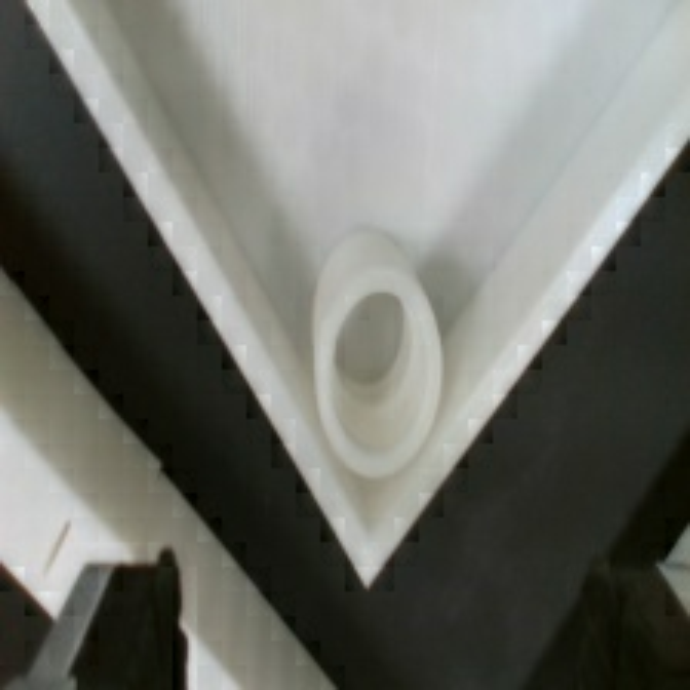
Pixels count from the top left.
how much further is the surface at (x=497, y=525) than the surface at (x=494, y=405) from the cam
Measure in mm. 44 millimetres
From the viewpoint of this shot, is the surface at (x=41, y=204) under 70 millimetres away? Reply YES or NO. NO
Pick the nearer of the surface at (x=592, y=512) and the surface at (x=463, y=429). the surface at (x=463, y=429)
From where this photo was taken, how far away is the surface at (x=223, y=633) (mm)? 141 millimetres
